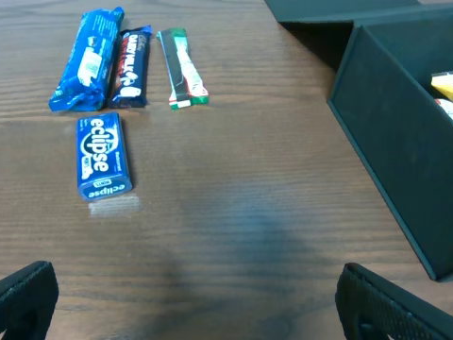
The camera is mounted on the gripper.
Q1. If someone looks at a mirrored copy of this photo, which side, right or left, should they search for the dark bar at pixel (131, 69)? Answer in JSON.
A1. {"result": "right"}

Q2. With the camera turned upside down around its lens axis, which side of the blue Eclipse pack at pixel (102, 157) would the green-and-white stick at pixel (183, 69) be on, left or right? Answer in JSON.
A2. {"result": "left"}

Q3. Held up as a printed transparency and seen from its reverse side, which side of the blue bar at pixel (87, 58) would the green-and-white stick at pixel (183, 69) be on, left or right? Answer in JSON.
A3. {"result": "left"}

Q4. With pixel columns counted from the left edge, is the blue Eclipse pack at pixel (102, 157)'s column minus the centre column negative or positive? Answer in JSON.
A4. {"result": "negative"}

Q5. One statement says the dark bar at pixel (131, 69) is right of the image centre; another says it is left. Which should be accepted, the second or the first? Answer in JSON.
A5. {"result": "the second"}

